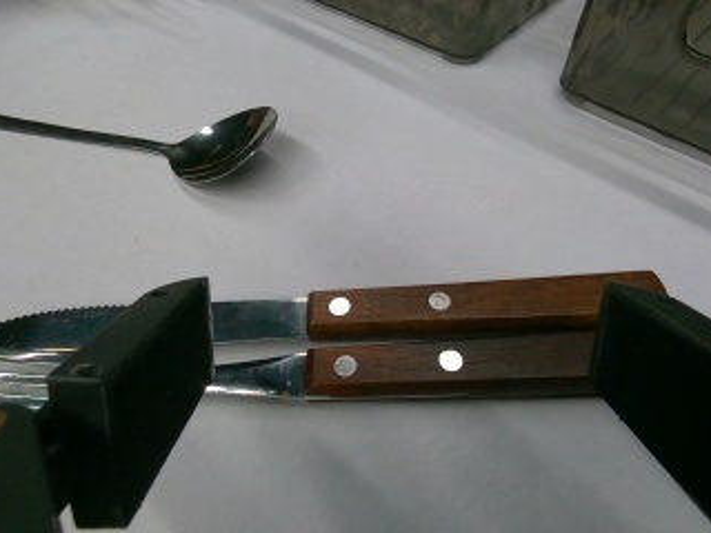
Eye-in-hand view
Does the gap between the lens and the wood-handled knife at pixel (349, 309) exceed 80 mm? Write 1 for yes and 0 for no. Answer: 1
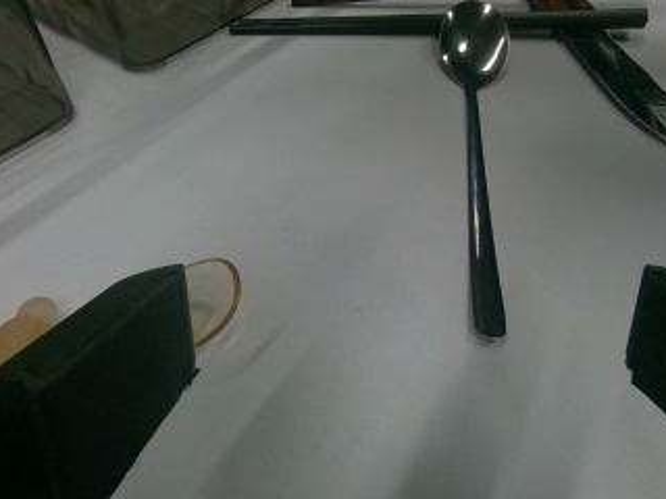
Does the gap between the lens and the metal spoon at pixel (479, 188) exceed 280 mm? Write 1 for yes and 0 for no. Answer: 0
